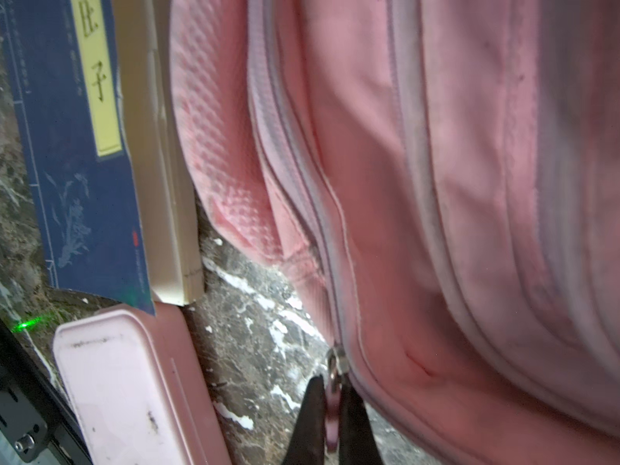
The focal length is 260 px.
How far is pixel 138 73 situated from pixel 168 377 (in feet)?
0.49

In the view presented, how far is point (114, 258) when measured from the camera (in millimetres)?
160

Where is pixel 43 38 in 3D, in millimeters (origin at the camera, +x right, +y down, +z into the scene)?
(-149, -103, 163)

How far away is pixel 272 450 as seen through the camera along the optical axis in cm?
16.2

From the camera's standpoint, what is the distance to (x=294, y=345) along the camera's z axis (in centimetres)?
14.6

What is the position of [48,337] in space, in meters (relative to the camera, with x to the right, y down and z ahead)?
(-0.219, 0.082, 0.233)

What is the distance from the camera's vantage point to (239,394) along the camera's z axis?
0.17 meters

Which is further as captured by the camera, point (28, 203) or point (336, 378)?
point (28, 203)

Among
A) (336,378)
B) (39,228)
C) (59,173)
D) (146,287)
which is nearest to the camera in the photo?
(336,378)

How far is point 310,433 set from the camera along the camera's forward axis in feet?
0.21

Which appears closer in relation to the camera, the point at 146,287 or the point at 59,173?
the point at 146,287

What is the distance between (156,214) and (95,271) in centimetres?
7.0

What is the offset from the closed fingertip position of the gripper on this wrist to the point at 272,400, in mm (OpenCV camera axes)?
(-28, 42, 64)

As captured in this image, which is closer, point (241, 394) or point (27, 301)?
point (241, 394)

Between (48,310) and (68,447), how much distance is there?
12.3cm

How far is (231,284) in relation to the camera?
15.6cm

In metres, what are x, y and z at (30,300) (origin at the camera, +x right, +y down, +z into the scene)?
(-0.233, 0.053, 0.234)

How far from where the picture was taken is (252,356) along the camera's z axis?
0.16m

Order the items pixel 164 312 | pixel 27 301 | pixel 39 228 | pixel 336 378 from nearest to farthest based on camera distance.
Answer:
1. pixel 336 378
2. pixel 164 312
3. pixel 39 228
4. pixel 27 301

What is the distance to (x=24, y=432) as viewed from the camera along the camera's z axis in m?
0.25

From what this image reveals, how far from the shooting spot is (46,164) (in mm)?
186

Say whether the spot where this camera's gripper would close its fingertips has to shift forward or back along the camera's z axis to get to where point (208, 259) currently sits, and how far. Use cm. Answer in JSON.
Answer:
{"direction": "forward", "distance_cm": 6.8}

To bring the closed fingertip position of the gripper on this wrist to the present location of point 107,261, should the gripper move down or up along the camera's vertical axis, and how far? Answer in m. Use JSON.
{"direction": "up", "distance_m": 0.037}

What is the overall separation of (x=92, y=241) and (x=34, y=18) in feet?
0.40

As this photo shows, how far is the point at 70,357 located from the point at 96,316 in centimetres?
3.5

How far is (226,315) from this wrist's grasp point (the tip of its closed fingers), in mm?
88

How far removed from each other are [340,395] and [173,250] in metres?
0.12
